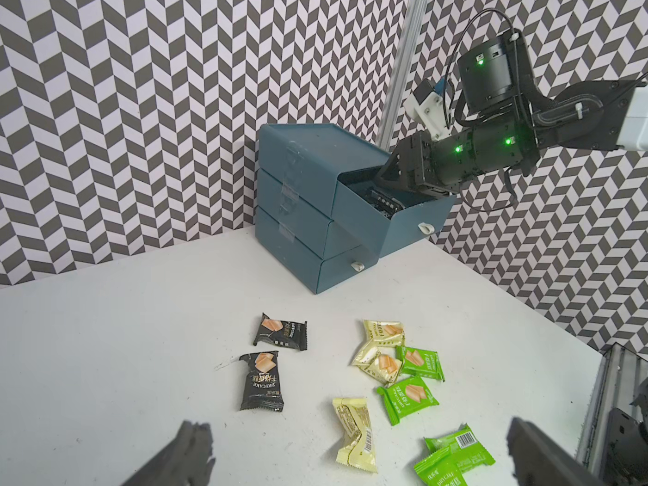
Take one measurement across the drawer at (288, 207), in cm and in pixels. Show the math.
Physical size ≈ 20.7 cm
Edges: (257, 181), (342, 252)
Apparent size = √((342 - 257)² + (252 - 181)²) = 111 px
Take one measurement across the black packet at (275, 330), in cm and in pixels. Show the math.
Physical size ≈ 7.7 cm
Edges: (257, 329), (307, 334)
Apparent size = √((307 - 257)² + (334 - 329)²) = 50 px
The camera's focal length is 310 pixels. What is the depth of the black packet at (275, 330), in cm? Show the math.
Distance from the camera = focal length × physical size / apparent size = 310 × 7.7 / 50 = 47.7 cm
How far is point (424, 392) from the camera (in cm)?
45.7
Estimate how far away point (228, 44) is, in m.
0.519
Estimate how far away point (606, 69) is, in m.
0.573
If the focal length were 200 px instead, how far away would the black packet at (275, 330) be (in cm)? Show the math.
Distance from the camera = focal length × physical size / apparent size = 200 × 7.7 / 50 = 30.8 cm
